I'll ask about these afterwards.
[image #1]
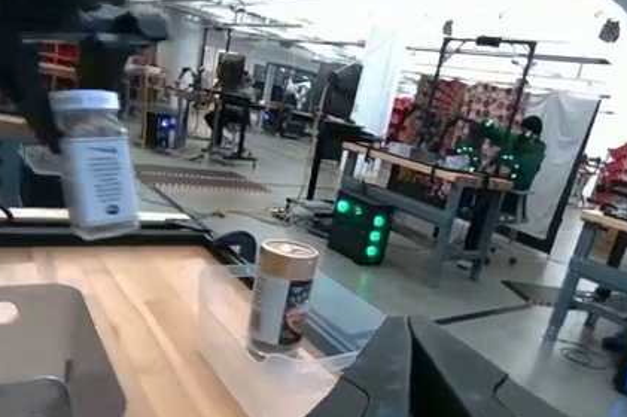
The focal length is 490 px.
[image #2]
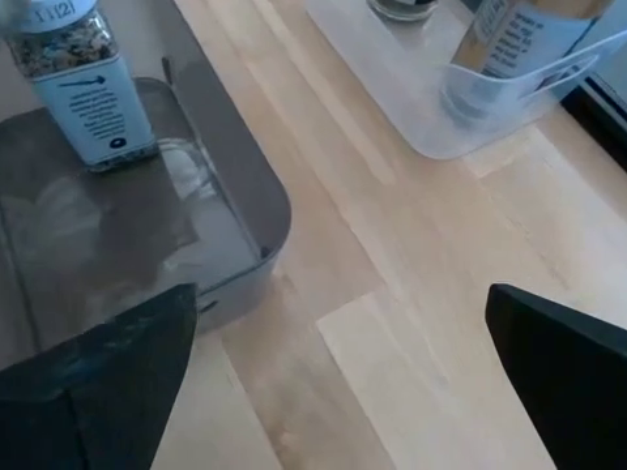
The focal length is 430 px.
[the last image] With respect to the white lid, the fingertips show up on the right side of the frame.
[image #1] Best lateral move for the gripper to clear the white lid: right.
